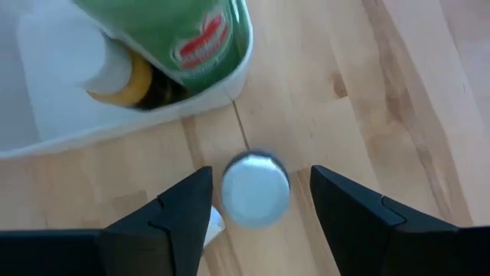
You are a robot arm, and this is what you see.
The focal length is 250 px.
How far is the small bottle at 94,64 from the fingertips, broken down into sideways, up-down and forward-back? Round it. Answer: left: 3 inches, then up: 2 inches, then forward: 0 inches
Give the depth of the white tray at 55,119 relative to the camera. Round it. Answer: roughly 8 inches
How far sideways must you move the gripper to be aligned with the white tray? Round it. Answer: left: 7 inches
